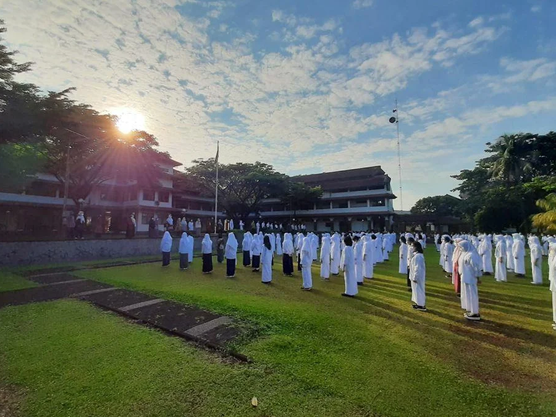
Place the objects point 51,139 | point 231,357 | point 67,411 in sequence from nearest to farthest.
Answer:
point 67,411 → point 231,357 → point 51,139

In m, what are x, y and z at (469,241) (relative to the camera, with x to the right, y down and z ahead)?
(4.22, 0.74, 6.58)

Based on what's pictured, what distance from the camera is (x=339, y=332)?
501 centimetres

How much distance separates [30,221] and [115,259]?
1354 cm

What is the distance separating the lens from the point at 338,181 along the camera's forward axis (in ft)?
139

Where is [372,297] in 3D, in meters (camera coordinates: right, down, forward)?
(2.50, 2.38, 7.87)

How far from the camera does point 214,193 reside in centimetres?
3498

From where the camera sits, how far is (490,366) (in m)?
3.98

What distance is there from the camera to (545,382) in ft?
11.9

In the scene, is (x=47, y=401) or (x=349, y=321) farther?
(x=349, y=321)

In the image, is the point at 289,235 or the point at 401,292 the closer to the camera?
the point at 401,292

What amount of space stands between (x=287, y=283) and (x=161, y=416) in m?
7.22

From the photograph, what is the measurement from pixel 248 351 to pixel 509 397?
311cm

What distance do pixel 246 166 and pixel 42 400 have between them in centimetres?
3312

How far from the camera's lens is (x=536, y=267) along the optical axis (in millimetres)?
9996

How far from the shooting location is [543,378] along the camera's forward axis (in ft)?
12.2

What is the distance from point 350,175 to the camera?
41.9m

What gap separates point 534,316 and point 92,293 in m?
10.3

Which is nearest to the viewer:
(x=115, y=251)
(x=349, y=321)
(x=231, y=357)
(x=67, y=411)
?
(x=67, y=411)

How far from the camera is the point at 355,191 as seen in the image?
3932cm

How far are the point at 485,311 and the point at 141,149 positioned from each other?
76.9 feet

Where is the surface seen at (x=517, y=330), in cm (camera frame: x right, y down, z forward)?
(431, 221, 540)

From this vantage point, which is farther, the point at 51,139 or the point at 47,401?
the point at 51,139
